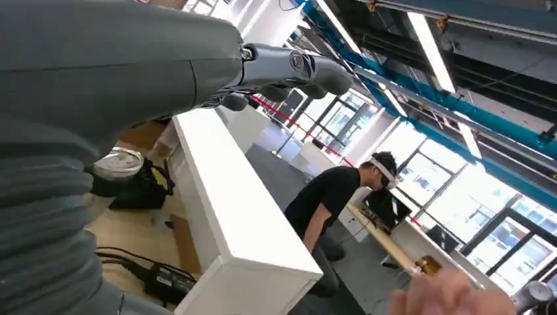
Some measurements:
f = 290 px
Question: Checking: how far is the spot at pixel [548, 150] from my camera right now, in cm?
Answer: around 297.5 cm

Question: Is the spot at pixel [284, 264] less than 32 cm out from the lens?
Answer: no

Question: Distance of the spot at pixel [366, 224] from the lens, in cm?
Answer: around 253.3 cm

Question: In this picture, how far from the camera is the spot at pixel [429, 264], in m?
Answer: around 2.285 m

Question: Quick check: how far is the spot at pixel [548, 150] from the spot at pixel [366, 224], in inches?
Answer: around 87.1 in

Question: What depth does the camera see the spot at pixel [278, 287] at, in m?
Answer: around 0.435 m

